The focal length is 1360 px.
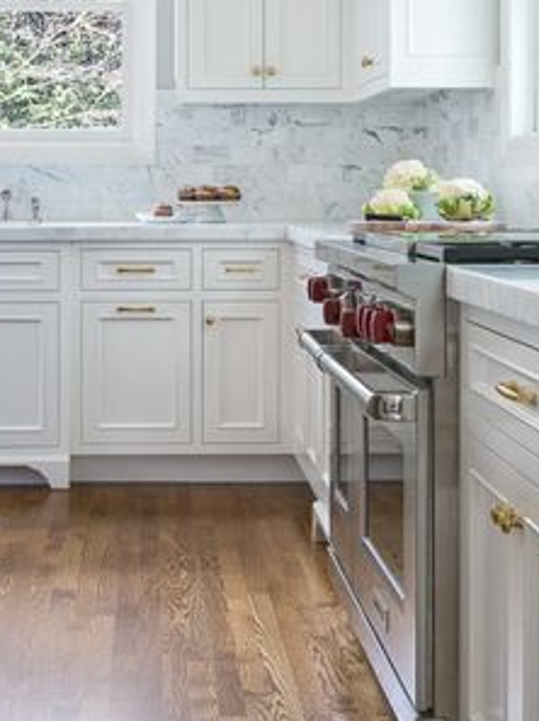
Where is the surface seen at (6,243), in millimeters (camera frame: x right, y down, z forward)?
(-925, -407, 4715)

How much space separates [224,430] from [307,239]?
93 cm

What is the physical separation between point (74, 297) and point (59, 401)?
37cm

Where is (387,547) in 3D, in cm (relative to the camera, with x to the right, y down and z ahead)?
(22, 35, 266)

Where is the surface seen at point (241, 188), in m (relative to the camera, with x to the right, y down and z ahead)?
(-0.11, -0.69, 5.45)

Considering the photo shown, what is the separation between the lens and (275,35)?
5.09 metres

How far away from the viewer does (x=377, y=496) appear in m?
2.76

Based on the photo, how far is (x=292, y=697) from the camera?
291 centimetres

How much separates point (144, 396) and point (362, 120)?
147 centimetres

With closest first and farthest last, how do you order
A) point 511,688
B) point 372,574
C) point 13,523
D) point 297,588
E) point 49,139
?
point 511,688 → point 372,574 → point 297,588 → point 13,523 → point 49,139

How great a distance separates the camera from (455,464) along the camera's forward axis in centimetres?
236

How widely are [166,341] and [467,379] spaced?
2653 mm

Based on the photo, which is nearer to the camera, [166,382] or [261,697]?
[261,697]

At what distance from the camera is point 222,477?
5041 millimetres

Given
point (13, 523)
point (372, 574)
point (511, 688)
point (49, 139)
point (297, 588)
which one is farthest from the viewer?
point (49, 139)

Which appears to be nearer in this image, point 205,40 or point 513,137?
point 513,137

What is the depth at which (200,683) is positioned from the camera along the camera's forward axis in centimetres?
298

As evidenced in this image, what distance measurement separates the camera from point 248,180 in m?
5.44

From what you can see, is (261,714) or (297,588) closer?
(261,714)

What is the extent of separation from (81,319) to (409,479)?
8.36ft

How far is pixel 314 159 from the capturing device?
545cm

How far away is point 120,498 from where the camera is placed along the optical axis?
4740 millimetres

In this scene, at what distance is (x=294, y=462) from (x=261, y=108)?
1.43m
